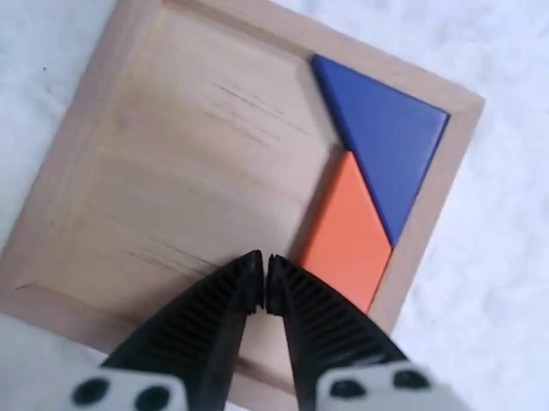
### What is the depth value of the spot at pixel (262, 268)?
124 millimeters

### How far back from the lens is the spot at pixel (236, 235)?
124 millimeters

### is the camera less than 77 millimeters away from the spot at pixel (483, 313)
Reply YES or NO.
NO

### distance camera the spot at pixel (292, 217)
126 millimeters

